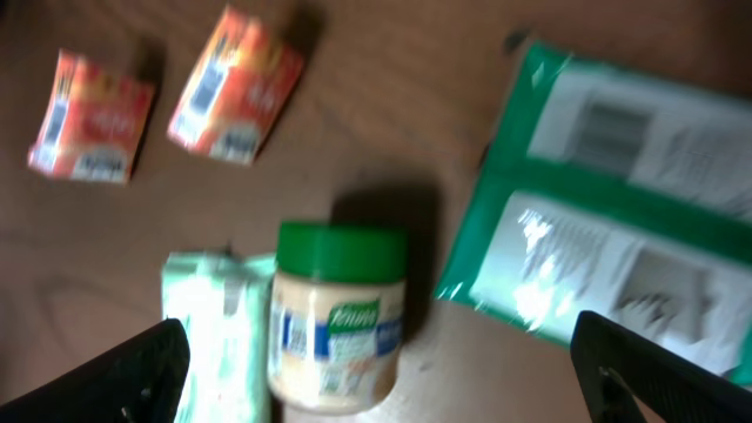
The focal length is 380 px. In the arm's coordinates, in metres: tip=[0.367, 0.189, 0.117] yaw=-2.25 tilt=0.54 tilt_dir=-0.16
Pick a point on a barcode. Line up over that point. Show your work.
Barcode: at (609, 140)
Where the gripper would land: (437, 277)
Offset right in the image ≈ 0.084 m
Offset up in the image ≈ 0.071 m
Image right, in the arm's axes = (cos(yaw), sin(yaw)) = (cos(-2.25), sin(-2.25)) = (-0.628, -0.778)
Image up, in the arm's axes = (-sin(yaw), cos(yaw)) = (0.778, -0.628)
Move = offset right × image right + offset up × image up = 0.084 × (-0.628, -0.778) + 0.071 × (0.778, -0.628) = (0.002, -0.110) m
Target = tip + move = (0.367, 0.189) + (0.002, -0.110) = (0.369, 0.079) m
Distance to move = √(0.002² + (-0.110)²) = 0.110 m
Lined up before moving (within 0.02 m)? 0.110 ≥ 0.02, so no
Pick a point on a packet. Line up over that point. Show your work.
Packet: at (249, 66)
Where the gripper would land: (437, 277)
Offset right in the image ≈ -0.092 m
Offset up in the image ≈ 0.114 m
Image right, in the arm's axes = (cos(yaw), sin(yaw)) = (cos(-2.25), sin(-2.25)) = (-0.628, -0.778)
Image up, in the arm's axes = (-sin(yaw), cos(yaw)) = (0.778, -0.628)
Move = offset right × image right + offset up × image up = -0.092 × (-0.628, -0.778) + 0.114 × (0.778, -0.628) = (0.146, 0.000) m
Target = tip + move = (0.367, 0.189) + (0.146, 0.000) = (0.513, 0.189) m
Distance to move = √(0.146² + 0.000²) = 0.146 m
Lined up before moving (within 0.02 m)? 0.146 ≥ 0.02, so no
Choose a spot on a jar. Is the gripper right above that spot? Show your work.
Jar: at (337, 291)
Where the gripper would land: (437, 277)
Offset right in the image ≈ -0.035 m
Offset up in the image ≈ 0.001 m
Image right, in the arm's axes = (cos(yaw), sin(yaw)) = (cos(-2.25), sin(-2.25)) = (-0.628, -0.778)
Image up, in the arm's axes = (-sin(yaw), cos(yaw)) = (0.778, -0.628)
Move = offset right × image right + offset up × image up = -0.035 × (-0.628, -0.778) + 0.001 × (0.778, -0.628) = (0.023, 0.027) m
Target = tip + move = (0.367, 0.189) + (0.023, 0.027) = (0.390, 0.216) m
Distance to move = √(0.023² + 0.027²) = 0.035 m
Lined up (within 0.02 m)? 0.035 ≥ 0.02, so no
